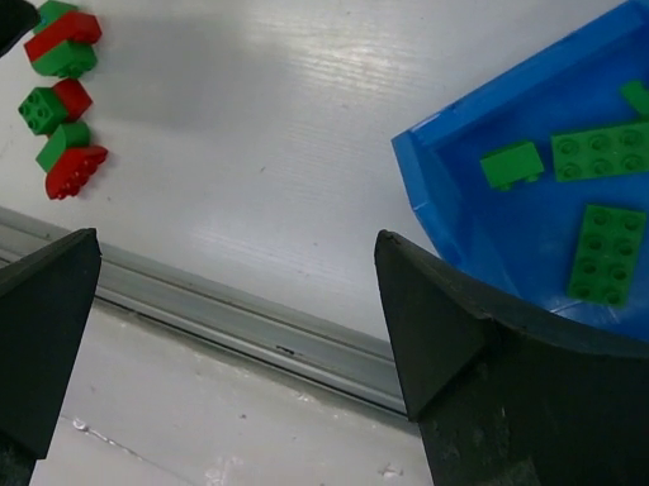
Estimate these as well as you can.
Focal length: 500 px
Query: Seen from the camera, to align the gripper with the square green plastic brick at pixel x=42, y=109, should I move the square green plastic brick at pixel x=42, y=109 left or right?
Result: Right
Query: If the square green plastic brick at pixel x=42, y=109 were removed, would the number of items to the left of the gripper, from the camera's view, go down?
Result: Yes
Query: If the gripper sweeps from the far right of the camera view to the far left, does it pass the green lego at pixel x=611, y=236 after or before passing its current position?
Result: Before
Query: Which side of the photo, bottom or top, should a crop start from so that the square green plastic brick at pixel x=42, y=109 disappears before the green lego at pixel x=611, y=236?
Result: Top
